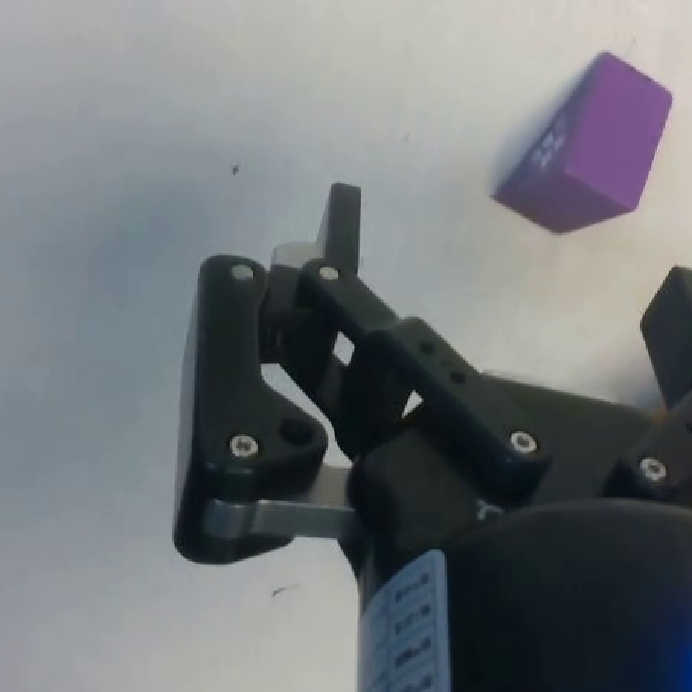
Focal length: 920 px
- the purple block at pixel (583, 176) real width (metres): 0.04
